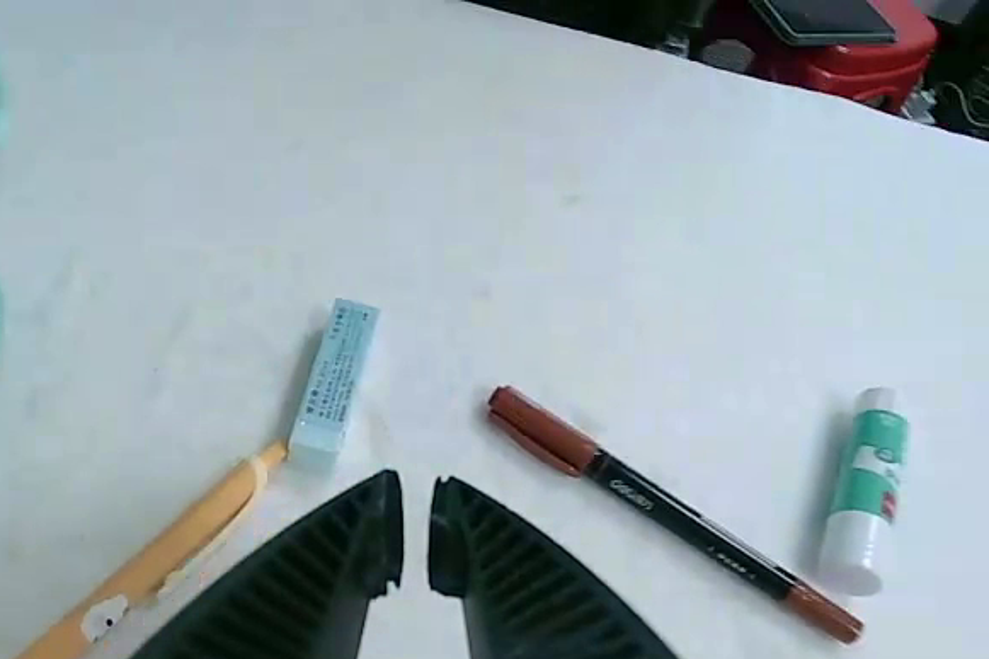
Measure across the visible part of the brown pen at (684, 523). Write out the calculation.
True size ≈ 14.3 cm
Endpoints: (489, 400), (860, 635)
Size in the image = sqrt((860 - 489)^2 + (635 - 400)^2) = 439 px
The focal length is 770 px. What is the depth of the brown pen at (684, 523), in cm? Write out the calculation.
Distance = focal length * true size / size in the image = 770 * 14.3 / 439 = 25.1 cm
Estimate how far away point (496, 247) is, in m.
0.324
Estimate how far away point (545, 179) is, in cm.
35.3
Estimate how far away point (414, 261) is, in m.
0.313
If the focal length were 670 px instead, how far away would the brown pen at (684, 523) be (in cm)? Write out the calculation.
Distance = focal length * true size / size in the image = 670 * 14.3 / 439 = 21.8 cm
